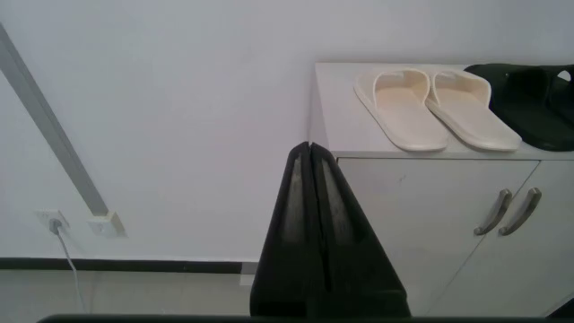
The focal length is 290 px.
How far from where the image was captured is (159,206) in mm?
763

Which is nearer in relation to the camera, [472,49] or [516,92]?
[516,92]

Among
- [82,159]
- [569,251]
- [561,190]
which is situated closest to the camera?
[561,190]

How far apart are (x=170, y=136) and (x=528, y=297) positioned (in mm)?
779

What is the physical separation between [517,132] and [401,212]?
0.167 m

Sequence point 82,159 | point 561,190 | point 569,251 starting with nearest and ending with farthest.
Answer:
point 561,190 → point 569,251 → point 82,159

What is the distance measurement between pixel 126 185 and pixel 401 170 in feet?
2.125

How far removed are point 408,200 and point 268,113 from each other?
33.1 centimetres

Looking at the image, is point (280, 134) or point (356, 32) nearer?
point (356, 32)

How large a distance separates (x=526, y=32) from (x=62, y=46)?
0.823m

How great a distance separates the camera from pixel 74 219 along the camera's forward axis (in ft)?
2.605

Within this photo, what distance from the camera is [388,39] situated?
516 millimetres

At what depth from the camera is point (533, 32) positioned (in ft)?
1.694

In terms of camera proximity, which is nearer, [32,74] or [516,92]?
[516,92]

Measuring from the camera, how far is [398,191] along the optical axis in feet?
1.163

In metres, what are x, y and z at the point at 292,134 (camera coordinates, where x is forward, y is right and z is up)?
(0.622, 0.016, 0.067)

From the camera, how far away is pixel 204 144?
25.19 inches

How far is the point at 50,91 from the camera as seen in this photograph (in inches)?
21.97

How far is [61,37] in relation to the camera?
49.8 cm

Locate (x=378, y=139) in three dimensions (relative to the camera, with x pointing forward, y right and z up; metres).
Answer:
(0.329, 0.104, 0.029)

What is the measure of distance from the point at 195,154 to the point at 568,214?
2.133ft

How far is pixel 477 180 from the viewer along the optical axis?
348 mm

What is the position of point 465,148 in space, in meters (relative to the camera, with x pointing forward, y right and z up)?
(0.323, 0.201, 0.019)
